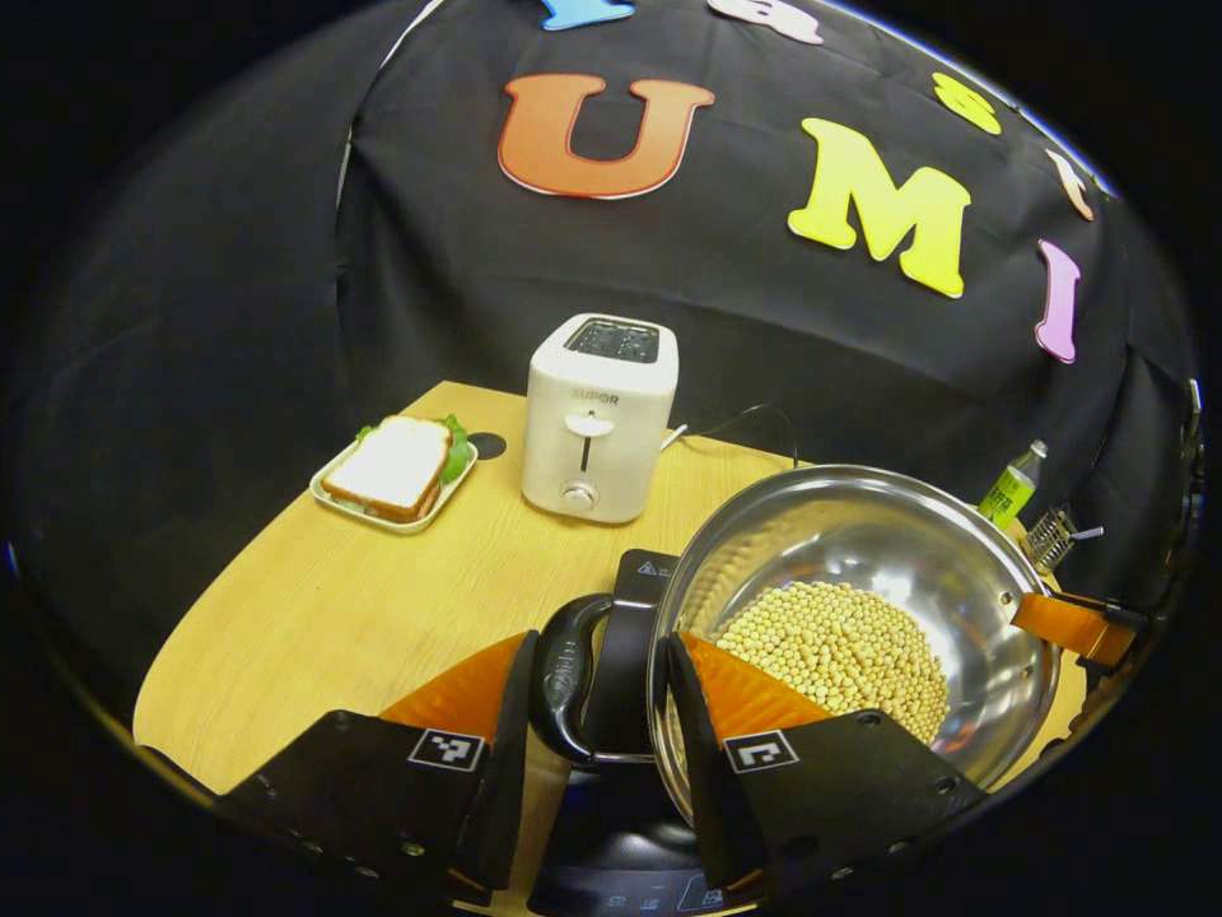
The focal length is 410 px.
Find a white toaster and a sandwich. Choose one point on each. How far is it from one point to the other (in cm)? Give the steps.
White toaster: at (605, 361), depth: about 31.3 cm
Sandwich: at (385, 479), depth: about 31.8 cm
Difference in the image plane: about 22.3 cm
Depth difference = 31.8 - 31.3 = 0.5 cm
Total distance = sqrt(difference in the image plane^2 + depth difference^2) = sqrt(22.3^2 + 0.5^2) = 22.3 cm
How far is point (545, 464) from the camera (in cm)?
33.9
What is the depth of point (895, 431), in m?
0.617
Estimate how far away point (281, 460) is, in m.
0.516
